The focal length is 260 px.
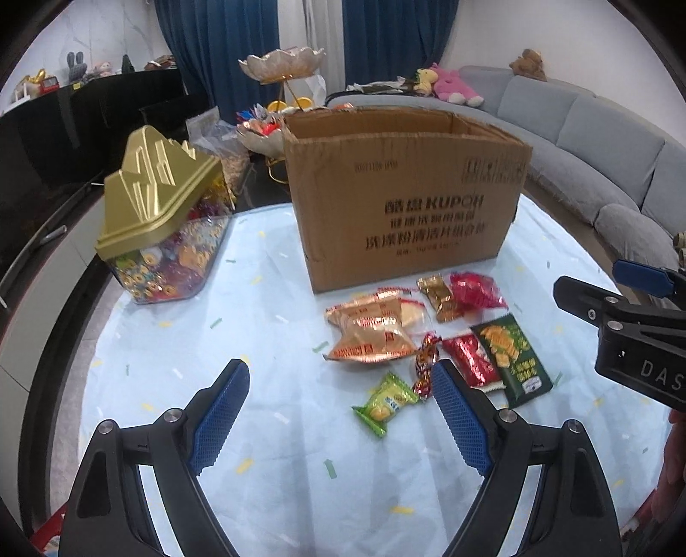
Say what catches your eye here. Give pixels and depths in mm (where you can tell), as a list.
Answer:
- orange-gold packet (369,329): 181 mm
- twisted red-gold candy (427,363)
- gold mountain-shaped lid (158,189): 207 mm
- clear candy container (171,260)
- green wrapped candy (383,402): 168 mm
- small gold packet (441,295): 238 mm

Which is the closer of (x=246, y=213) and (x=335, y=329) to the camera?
(x=335, y=329)

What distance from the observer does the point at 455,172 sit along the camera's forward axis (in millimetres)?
188

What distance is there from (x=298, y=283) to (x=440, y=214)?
0.513 feet

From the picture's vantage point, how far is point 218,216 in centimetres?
33.1

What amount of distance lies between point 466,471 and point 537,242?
13.13 inches

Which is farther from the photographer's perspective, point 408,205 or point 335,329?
point 335,329

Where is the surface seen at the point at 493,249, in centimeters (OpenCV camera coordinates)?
(18.2, -4.9, 27.2)

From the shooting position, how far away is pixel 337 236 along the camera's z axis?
21.3cm

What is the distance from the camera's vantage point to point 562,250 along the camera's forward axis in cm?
29.4

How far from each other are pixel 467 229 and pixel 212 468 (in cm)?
30.9

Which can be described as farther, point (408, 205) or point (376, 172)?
point (408, 205)

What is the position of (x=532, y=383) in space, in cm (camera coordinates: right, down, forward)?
(15.7, 7.5, 16.4)

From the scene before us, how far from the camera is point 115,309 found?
0.839ft

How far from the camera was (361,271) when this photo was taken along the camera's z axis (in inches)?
9.83

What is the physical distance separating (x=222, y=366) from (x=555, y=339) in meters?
0.32

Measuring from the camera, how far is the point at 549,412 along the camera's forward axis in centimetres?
15.1

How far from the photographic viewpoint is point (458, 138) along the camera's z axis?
6.48 inches
